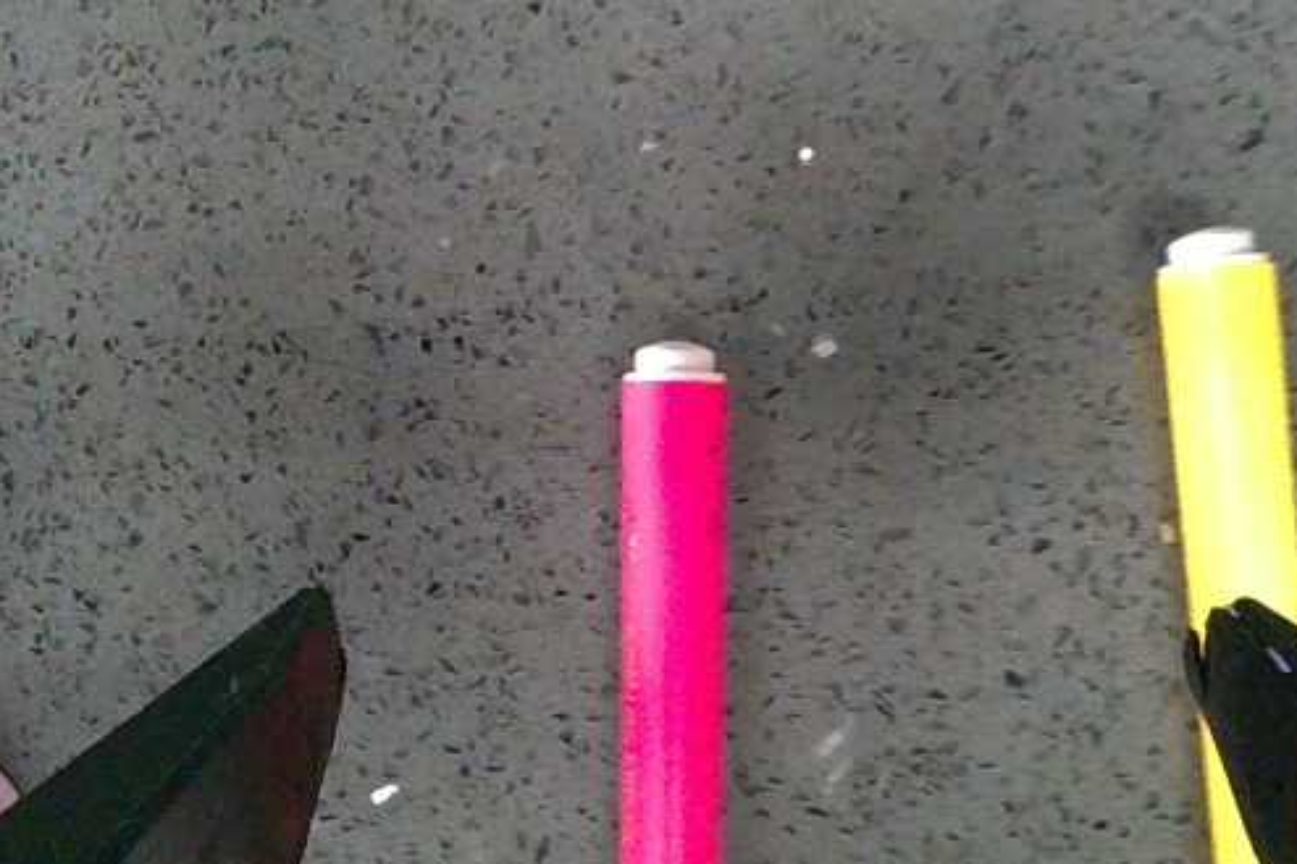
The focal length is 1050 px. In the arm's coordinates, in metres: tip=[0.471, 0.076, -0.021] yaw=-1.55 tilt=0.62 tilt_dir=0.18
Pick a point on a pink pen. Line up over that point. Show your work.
Pink pen: at (673, 392)
Spot straight below the gripper: (757, 571)
Error right in the image ≈ -0.012 m
Error up in the image ≈ 0.027 m
Image right, in the arm's axes = (cos(yaw), sin(yaw)) = (cos(-1.55), sin(-1.55)) = (0.021, -1.000)
Image up, in the arm's axes = (-sin(yaw), cos(yaw)) = (1.000, 0.021)
Move = error right * image right + error up * image up = -0.012 * (0.021, -1.000) + 0.027 * (1.000, 0.021) = (0.027, 0.013) m
Goal = tip + move = (0.471, 0.076) + (0.027, 0.013) = (0.498, 0.089) m
Distance to move = sqrt(0.027^2 + 0.013^2) = 0.030 m
Lined up before moving (within 0.02 m)? 0.030 >= 0.02, so no
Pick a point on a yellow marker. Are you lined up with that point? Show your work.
Yellow marker: at (1222, 313)
Spot straight below the gripper: (757, 571)
Error right in the image ≈ 0.065 m
Error up in the image ≈ 0.039 m
Image right, in the arm's axes = (cos(yaw), sin(yaw)) = (cos(-1.55), sin(-1.55)) = (0.021, -1.000)
Image up, in the arm's axes = (-sin(yaw), cos(yaw)) = (1.000, 0.021)
Move = error right * image right + error up * image up = 0.065 * (0.021, -1.000) + 0.039 * (1.000, 0.021) = (0.040, -0.064) m
Goal = tip + move = (0.471, 0.076) + (0.040, -0.064) = (0.511, 0.012) m
Distance to move = sqrt(0.040^2 + (-0.064)^2) = 0.075 m
Lined up (within 0.02 m)? 0.075 >= 0.02, so no
